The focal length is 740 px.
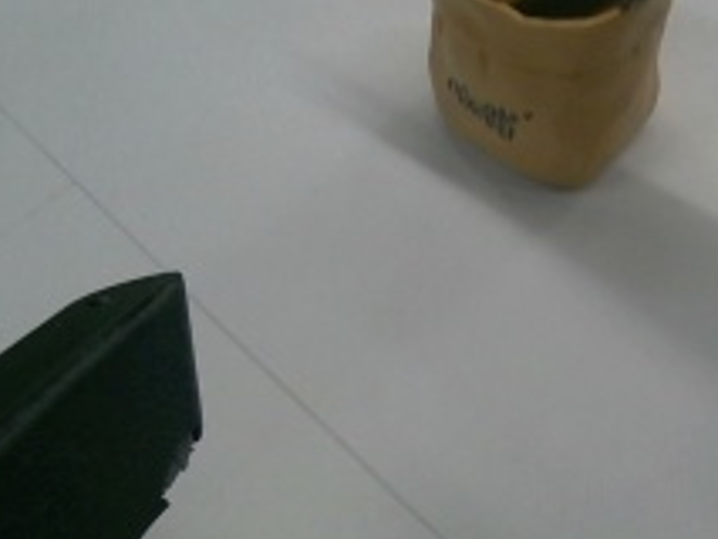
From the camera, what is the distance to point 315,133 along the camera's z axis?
0.30 meters

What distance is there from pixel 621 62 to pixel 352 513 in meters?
0.16

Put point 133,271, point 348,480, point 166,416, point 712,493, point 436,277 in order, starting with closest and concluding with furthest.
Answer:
1. point 166,416
2. point 712,493
3. point 348,480
4. point 436,277
5. point 133,271

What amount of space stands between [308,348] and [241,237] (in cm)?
5.7

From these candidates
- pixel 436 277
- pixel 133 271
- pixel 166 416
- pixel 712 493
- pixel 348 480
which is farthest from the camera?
pixel 133 271

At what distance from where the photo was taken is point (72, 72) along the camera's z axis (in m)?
0.36

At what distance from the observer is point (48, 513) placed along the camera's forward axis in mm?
69

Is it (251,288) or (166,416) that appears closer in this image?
(166,416)

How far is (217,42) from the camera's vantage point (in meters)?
0.35

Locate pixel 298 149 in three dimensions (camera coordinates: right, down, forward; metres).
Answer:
(-0.023, -0.048, 0.302)

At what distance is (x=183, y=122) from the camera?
325 millimetres

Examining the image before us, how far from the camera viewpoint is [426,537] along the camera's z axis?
210 mm

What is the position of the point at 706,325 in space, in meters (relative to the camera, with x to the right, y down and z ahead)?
(0.112, 0.018, 0.223)

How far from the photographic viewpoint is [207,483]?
23.5 centimetres

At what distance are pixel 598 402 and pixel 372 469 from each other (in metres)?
0.07

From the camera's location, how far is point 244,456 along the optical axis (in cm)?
23.7

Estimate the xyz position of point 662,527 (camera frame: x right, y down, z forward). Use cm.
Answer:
(8.5, 7.3, 19.5)

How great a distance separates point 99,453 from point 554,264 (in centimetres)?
19.6

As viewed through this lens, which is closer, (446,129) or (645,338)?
(645,338)

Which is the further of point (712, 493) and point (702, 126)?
point (702, 126)

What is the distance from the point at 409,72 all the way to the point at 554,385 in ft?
0.51

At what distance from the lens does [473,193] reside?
10.69 inches

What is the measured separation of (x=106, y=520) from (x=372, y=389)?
0.17 m
